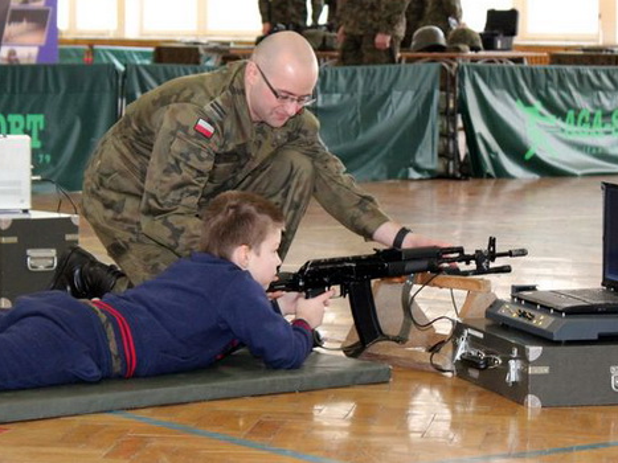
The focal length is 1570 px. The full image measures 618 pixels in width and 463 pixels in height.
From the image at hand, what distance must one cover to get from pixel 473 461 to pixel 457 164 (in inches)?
439

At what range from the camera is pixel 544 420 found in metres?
5.21

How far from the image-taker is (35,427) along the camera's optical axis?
485 cm

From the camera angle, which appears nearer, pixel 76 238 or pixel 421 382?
pixel 421 382

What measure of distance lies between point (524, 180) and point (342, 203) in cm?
932

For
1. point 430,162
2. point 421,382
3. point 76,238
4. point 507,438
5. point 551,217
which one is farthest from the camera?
point 430,162

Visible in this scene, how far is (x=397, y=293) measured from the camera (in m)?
6.39

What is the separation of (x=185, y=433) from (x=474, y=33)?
52.9 feet

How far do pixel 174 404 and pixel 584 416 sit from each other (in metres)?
1.37

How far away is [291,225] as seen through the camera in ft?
22.0

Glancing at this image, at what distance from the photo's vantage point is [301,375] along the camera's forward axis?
5.51 m

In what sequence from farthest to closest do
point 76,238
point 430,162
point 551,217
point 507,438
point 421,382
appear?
point 430,162
point 551,217
point 76,238
point 421,382
point 507,438

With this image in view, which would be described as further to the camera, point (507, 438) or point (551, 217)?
point (551, 217)

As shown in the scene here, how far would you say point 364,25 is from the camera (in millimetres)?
17290

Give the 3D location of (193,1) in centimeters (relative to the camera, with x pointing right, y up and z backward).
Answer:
(-227, 454, -3101)

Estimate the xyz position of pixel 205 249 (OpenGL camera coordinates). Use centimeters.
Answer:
(-35, -6, -535)

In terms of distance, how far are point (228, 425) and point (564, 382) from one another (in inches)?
46.7

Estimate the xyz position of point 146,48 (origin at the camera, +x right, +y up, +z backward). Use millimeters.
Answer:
(-2795, 3150, -26938)

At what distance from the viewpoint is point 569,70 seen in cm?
1594

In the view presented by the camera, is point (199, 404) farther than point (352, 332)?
No

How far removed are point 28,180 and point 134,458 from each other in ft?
11.5

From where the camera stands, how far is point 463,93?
15.4 metres

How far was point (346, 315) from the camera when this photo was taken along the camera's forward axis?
7393 mm
